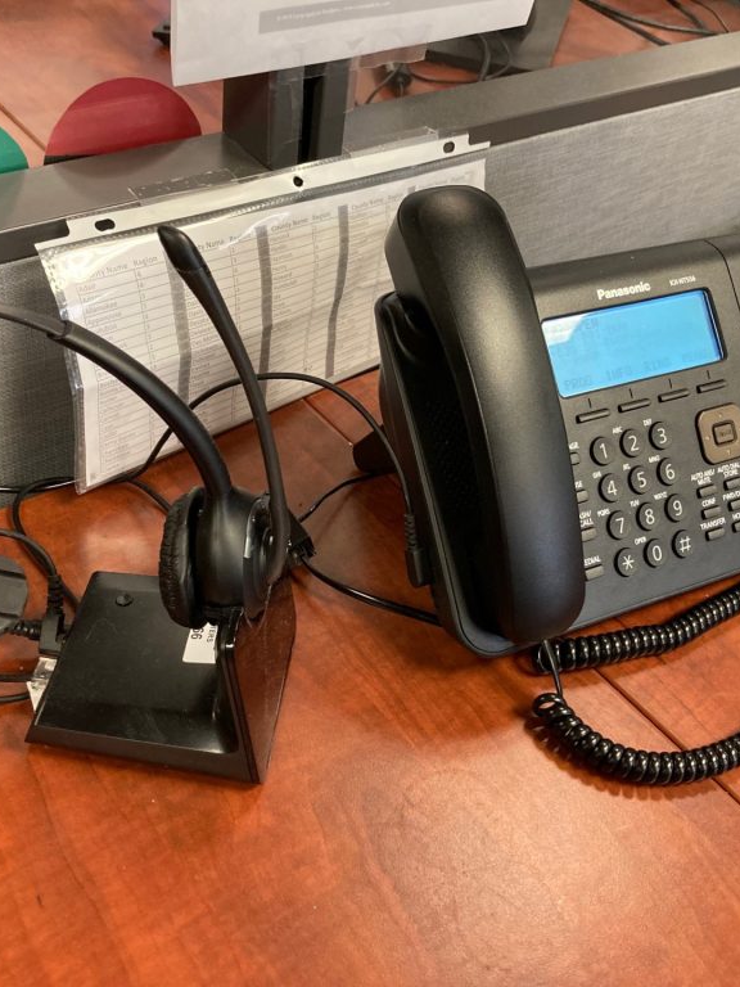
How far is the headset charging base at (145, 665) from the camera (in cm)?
55.8
